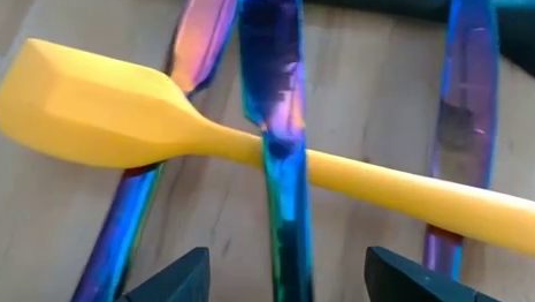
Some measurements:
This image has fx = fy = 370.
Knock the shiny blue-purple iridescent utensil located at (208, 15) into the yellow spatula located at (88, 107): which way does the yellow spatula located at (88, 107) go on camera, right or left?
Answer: left
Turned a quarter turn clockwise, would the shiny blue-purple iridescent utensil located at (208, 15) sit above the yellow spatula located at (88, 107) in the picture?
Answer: no
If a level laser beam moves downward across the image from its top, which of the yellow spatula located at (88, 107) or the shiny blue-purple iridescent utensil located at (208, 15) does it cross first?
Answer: the shiny blue-purple iridescent utensil
